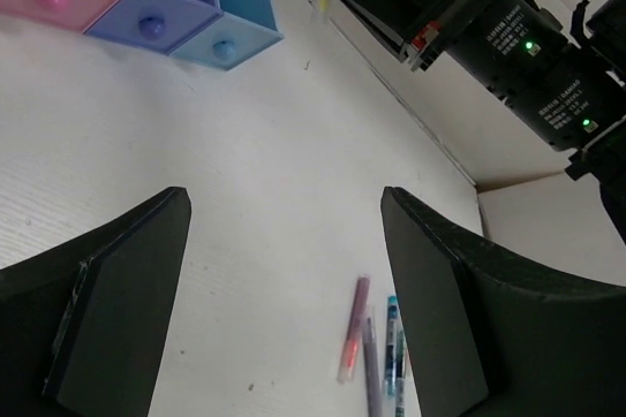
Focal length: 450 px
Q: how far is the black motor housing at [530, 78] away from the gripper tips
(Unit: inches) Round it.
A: 8
